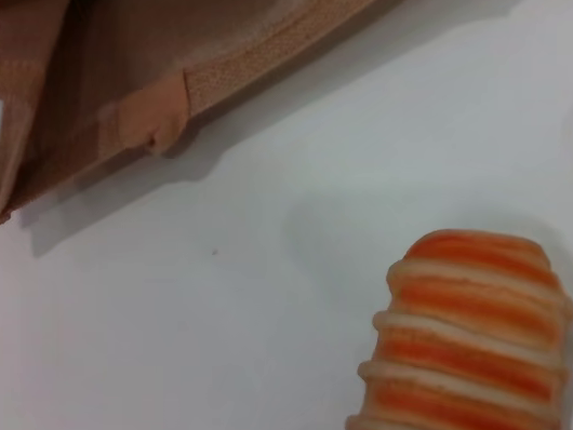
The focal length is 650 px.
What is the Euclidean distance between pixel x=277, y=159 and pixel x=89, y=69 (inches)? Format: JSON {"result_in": 5.1}
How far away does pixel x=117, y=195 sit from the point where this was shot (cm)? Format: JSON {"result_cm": 34.0}
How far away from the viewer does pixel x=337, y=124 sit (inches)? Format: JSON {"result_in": 12.0}
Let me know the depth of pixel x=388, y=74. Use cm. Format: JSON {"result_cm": 30.5}
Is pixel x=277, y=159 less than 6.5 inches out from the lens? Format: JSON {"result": false}
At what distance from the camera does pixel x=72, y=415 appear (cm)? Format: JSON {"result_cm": 29.2}
